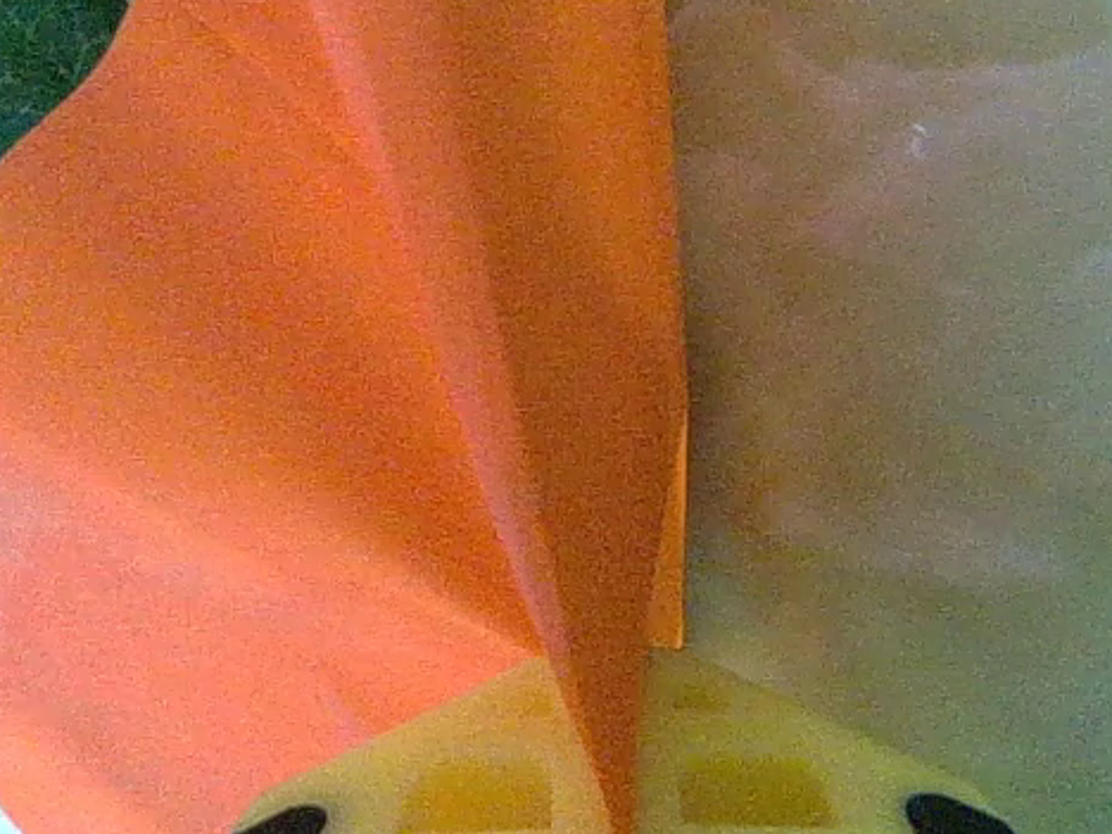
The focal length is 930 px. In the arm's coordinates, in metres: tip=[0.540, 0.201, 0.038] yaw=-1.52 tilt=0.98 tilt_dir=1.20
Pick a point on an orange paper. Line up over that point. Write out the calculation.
Orange paper: at (298, 393)
Where the gripper would land: (747, 650)
Gap right in the image ~ -0.054 m
Gap up in the image ~ 0.026 m
Image right, in the arm's axes = (cos(yaw), sin(yaw)) = (cos(-1.52), sin(-1.52)) = (0.051, -0.999)
Image up, in the arm's axes = (-sin(yaw), cos(yaw)) = (0.999, 0.051)
Move = gap right * image right + gap up * image up = -0.054 * (0.051, -0.999) + 0.026 * (0.999, 0.051) = (0.023, 0.055) m
New position = tip + move = (0.540, 0.201) + (0.023, 0.055) = (0.563, 0.256) m
Distance to move = sqrt(0.023**2 + 0.055**2) = 0.060 m
Lined up to begin with (within 0.02 m)? 0.060 >= 0.02, so no
